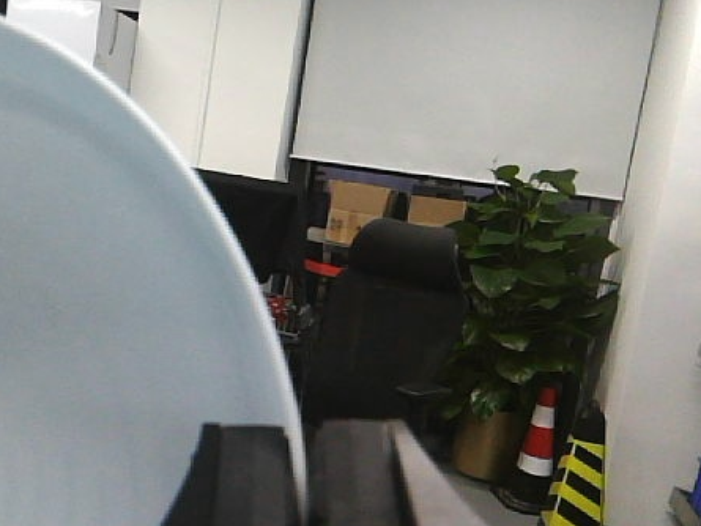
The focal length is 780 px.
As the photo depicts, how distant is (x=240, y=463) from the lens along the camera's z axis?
9.8cm

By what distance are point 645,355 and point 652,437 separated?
271mm

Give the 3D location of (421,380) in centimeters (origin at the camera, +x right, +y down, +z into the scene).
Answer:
(19.4, 32.3, 216.2)

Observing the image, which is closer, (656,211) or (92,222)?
(92,222)

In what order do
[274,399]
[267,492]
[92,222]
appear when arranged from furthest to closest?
[92,222]
[274,399]
[267,492]

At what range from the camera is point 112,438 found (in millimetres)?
142

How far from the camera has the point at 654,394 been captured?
266.0cm

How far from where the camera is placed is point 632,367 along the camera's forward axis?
8.805 feet

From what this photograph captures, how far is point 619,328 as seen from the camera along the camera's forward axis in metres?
2.907

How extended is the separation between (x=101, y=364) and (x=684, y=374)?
274.8 centimetres

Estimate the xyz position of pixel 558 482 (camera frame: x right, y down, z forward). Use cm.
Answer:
(67.0, 71.2, 259.0)

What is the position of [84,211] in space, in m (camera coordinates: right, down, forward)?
(-0.049, -0.009, 0.141)

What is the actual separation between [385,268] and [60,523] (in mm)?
2174

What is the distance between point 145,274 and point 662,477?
2822 millimetres

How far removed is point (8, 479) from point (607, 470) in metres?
2.815

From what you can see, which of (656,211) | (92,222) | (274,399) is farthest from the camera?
(656,211)

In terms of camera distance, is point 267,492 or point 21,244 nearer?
point 267,492

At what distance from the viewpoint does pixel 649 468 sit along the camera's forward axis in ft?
8.765

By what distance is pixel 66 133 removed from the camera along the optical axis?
138 millimetres

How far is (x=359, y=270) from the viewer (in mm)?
2362

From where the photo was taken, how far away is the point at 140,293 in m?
0.138

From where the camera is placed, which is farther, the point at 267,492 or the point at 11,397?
the point at 11,397

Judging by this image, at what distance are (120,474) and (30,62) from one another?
0.076 m
